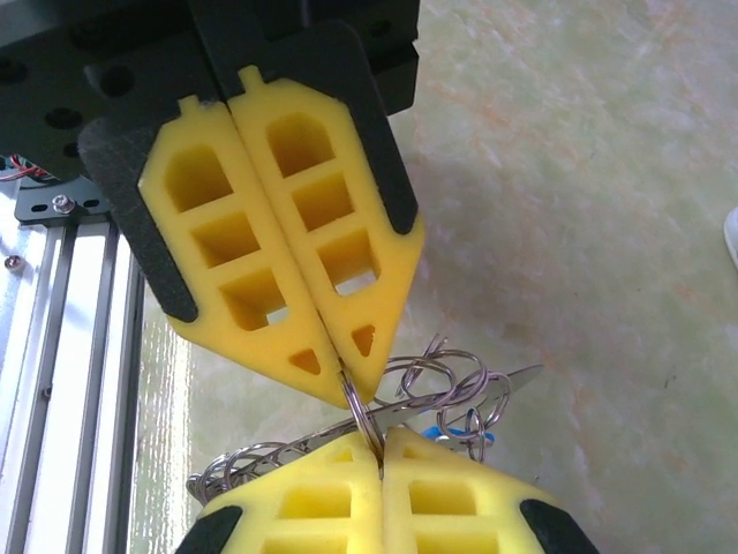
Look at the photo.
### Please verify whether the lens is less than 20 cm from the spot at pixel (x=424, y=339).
No.

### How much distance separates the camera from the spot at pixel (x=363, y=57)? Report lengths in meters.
Roughly 0.081 m.

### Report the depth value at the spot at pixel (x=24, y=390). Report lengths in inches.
About 10.6 in.

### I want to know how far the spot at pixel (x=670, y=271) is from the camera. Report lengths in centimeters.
Roughly 32.7 cm.

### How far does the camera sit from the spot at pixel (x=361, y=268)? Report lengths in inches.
Roughly 4.0 in.

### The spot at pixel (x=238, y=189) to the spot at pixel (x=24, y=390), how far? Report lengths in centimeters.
Straight line: 27.7 cm.

